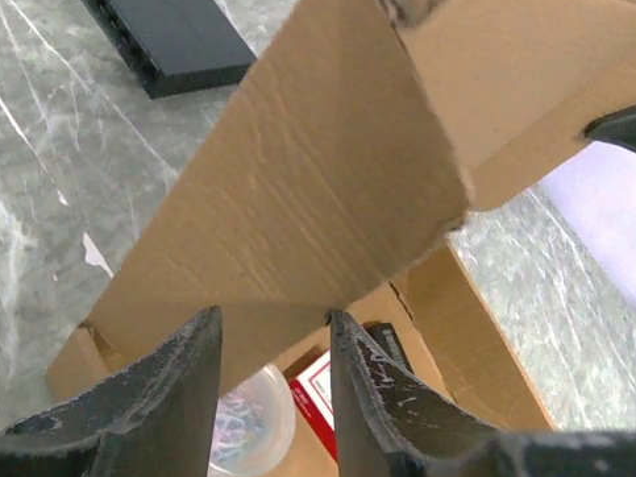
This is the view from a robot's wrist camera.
Prompt: how far from the cardboard seen at (399,123) are the gripper tips right now
I need it in inches. Return JSON.
Response: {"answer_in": 2.4}

